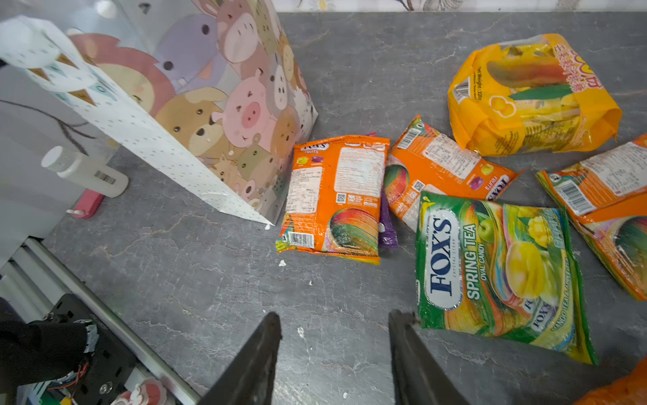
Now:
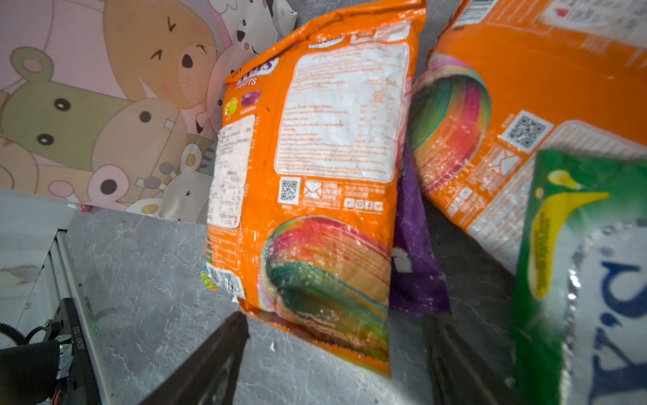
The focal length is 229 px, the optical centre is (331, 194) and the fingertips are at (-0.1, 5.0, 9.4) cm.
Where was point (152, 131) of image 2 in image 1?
[270, 166]
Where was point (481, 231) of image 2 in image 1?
[406, 218]
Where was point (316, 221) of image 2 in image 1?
[352, 209]
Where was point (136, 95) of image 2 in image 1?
[272, 151]
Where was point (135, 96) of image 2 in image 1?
[272, 151]
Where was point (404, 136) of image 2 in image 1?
[382, 183]
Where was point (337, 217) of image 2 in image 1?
[361, 208]
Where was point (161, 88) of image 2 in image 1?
[278, 149]
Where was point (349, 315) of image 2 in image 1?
[365, 242]
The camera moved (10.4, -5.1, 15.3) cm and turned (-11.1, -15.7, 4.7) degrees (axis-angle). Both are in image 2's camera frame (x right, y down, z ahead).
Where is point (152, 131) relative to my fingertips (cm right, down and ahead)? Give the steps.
Same point in image 1: (270, 166)
Lens distortion: small
Corrected for the turn = (270, 166) rotated by (11.1, 15.7, -4.7) degrees = (329, 124)
Parallax in x = 329 - 152 = 177 px
Pixels from centre = 329 - 331 = -2 px
Depth = (focal length · move right - pixels from centre · move ahead) / parallax = (229 · 10.4 - (-2) · 15.3) / 177 = (2381.6 - (-30.6)) / 177 = 2412.2 / 177 = 13.6 cm
Right of the camera ≈ -10.7 cm
Down from the camera ≈ -3.5 cm
From the fingertips = (right, down, depth) - fingertips = (-10.7, -3.5, 13.6) - (-0.1, 5.0, 9.4) = (-10.6, -8.5, 4.2) cm
Between the fingers? no
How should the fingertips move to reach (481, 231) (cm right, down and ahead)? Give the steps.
Same point in image 1: (406, 218)
Lens distortion: small
Corrected for the turn = (406, 218) rotated by (11.1, 15.7, -4.7) degrees = (485, 163)
Parallax in y = 163 - 231 = -68 px
Pixels from centre = 163 - 194 = -31 px
Depth = (focal length · move down - pixels from centre · move ahead) / parallax = (229 · (-5.1) - (-31) · 15.3) / (-68) = (-1167.9 - (-474.3)) / (-68) = -693.6 / (-68) = 10.2 cm
Right of the camera ≈ 6.6 cm
Down from the camera ≈ 1.5 cm
From the fingertips = (right, down, depth) - fingertips = (6.6, 1.5, 10.2) - (-0.1, 5.0, 9.4) = (6.7, -3.5, 0.8) cm
Between the fingers? no
